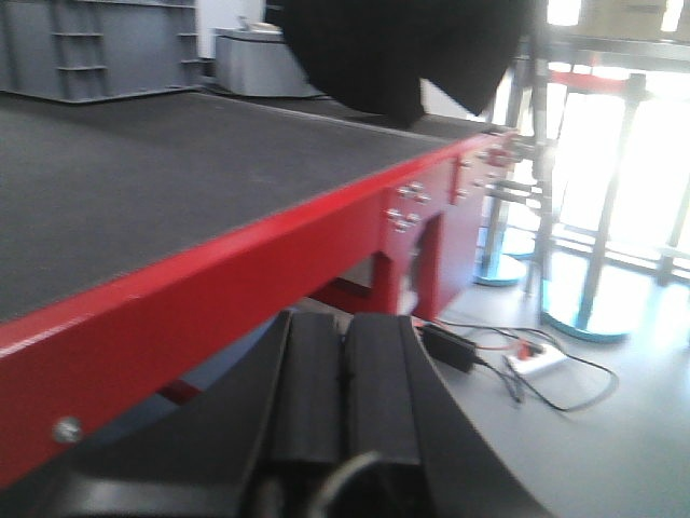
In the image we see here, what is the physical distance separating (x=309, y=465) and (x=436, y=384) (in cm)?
2.8

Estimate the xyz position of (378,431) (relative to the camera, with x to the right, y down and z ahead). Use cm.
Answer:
(0.7, 3.0, 8.0)

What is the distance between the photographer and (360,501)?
0.073m

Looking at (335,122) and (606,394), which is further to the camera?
(606,394)

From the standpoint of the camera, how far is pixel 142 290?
1.267ft

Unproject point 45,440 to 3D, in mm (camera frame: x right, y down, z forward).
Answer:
(-177, 128, 326)

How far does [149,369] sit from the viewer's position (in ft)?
1.292

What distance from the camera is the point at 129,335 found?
0.368 metres

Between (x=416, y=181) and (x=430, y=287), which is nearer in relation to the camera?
(x=416, y=181)

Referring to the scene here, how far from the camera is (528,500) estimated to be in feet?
0.224

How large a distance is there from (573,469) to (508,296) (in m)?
0.880

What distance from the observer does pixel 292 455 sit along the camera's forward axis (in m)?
0.077

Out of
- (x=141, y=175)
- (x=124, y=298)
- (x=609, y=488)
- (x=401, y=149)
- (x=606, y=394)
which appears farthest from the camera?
(x=606, y=394)

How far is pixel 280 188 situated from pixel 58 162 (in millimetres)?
340

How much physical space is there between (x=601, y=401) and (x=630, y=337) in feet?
1.457

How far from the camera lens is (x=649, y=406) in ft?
4.961

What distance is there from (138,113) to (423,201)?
2.030 ft

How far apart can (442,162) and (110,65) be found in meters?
0.573

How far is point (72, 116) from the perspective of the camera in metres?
1.039

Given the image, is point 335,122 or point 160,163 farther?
point 335,122

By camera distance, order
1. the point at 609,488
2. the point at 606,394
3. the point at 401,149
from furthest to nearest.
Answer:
1. the point at 606,394
2. the point at 609,488
3. the point at 401,149

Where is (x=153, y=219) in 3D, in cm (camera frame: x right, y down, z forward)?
(-18.6, -1.3, 54.8)

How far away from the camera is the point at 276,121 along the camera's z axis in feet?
3.564
